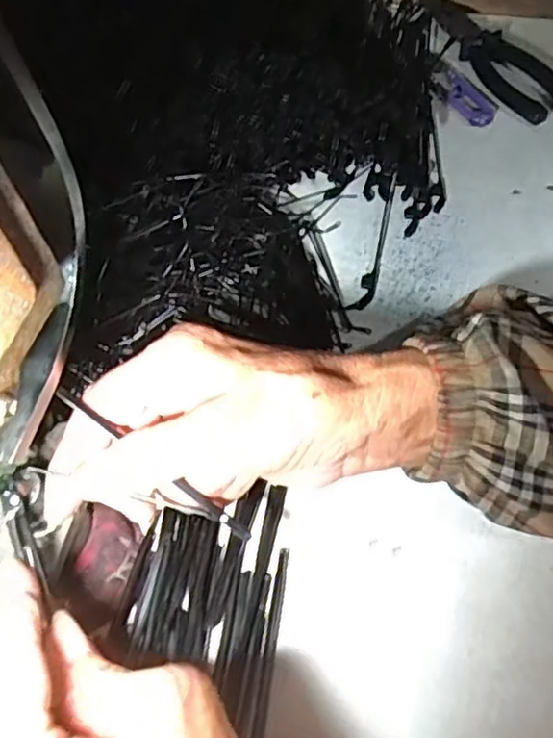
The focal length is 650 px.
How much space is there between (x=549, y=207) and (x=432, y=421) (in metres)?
0.22

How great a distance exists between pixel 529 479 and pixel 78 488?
17.8 centimetres

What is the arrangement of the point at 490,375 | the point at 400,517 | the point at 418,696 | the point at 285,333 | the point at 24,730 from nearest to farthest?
the point at 24,730 < the point at 490,375 < the point at 418,696 < the point at 400,517 < the point at 285,333

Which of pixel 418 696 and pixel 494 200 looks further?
pixel 494 200

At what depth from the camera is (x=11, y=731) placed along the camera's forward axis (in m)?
0.20

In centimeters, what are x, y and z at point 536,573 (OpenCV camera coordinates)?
(11.2, 8.5, 29.6)

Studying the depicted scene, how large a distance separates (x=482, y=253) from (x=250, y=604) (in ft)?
0.75

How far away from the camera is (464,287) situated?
37.1 cm

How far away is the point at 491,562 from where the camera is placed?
29.9 cm

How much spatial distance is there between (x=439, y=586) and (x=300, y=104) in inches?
11.02

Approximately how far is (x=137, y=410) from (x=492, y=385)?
14.4 centimetres

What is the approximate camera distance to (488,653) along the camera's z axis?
0.28 m

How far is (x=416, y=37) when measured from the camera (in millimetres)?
502

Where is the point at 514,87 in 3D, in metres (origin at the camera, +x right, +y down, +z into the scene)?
(0.181, -0.213, 0.454)

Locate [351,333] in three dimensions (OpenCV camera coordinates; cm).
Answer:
(4.3, -2.2, 36.4)

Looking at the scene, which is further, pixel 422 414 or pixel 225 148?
pixel 225 148

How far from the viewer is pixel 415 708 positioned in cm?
28.0

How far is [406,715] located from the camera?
0.28 m

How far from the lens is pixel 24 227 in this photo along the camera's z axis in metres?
0.19

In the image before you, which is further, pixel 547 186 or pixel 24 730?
pixel 547 186

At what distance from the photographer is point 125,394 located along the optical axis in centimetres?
27.8

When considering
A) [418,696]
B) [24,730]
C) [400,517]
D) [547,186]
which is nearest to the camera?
[24,730]

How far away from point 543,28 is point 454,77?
0.10 meters
